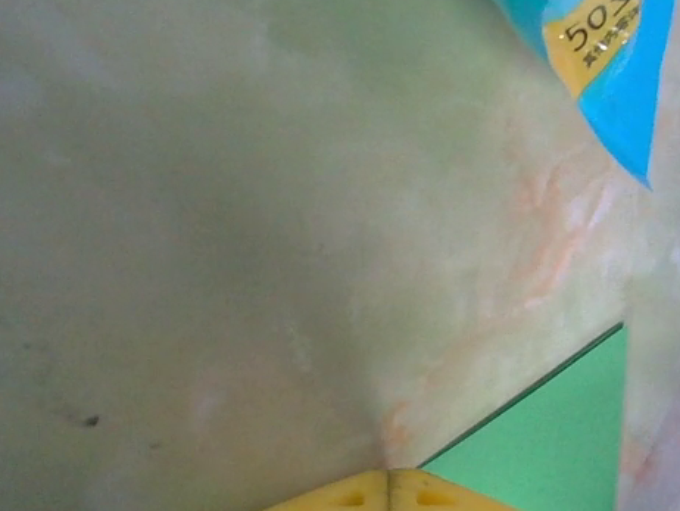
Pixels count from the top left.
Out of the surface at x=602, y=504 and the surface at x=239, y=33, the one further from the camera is the surface at x=602, y=504.
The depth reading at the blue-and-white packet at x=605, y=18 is 7.5 cm.
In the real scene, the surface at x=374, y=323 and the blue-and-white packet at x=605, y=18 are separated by 5.2 cm, point to point.
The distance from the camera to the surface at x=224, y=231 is 6.8 cm.
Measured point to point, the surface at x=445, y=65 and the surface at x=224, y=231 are 4.1 cm apart.
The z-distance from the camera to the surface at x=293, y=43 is 6.9 cm.
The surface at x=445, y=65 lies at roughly 8.4 cm from the camera.
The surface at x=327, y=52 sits 7.2 cm from the camera.
